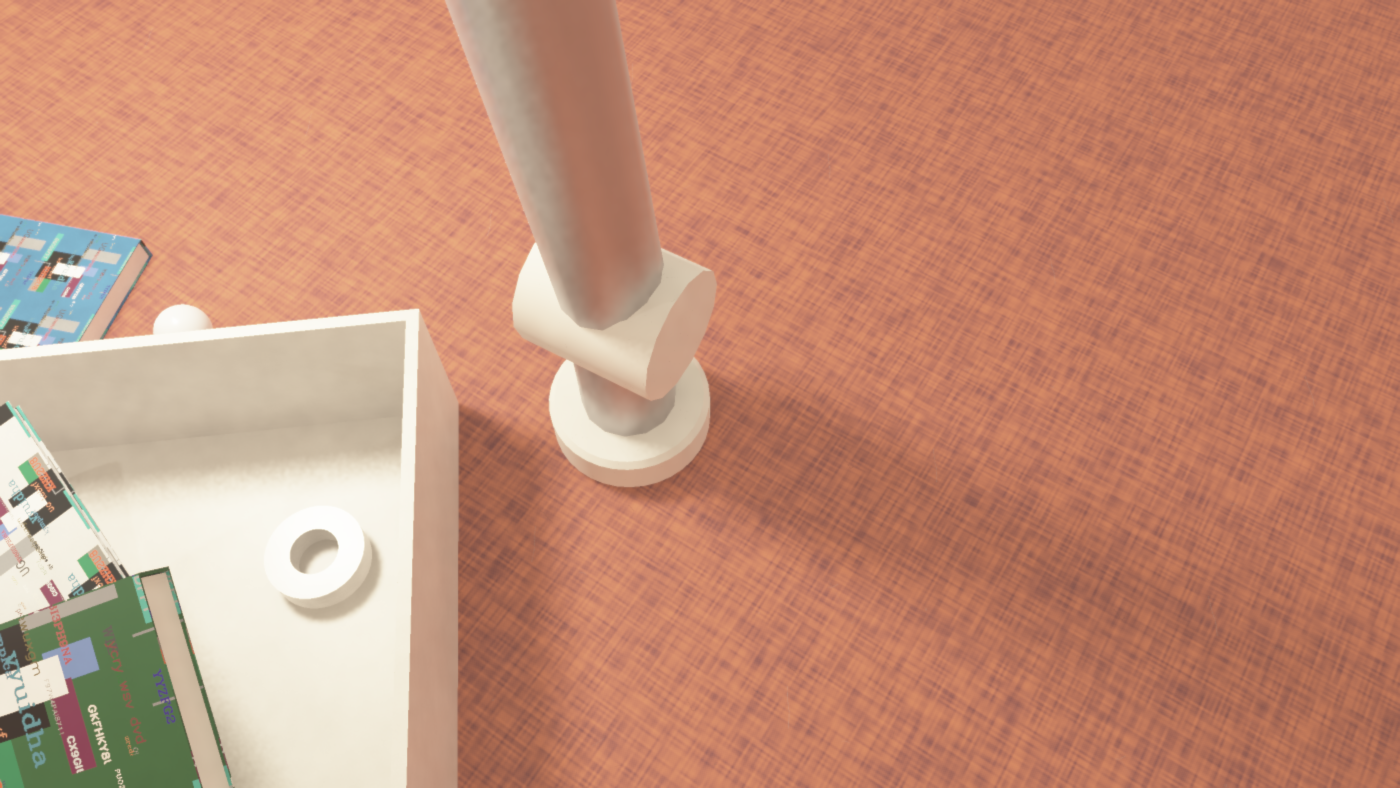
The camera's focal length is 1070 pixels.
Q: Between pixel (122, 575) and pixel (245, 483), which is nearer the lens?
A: pixel (122, 575)
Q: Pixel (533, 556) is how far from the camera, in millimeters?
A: 716
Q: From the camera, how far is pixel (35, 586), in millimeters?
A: 572
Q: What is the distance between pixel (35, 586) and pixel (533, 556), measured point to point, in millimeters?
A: 284
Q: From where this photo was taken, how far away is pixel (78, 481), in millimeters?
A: 746
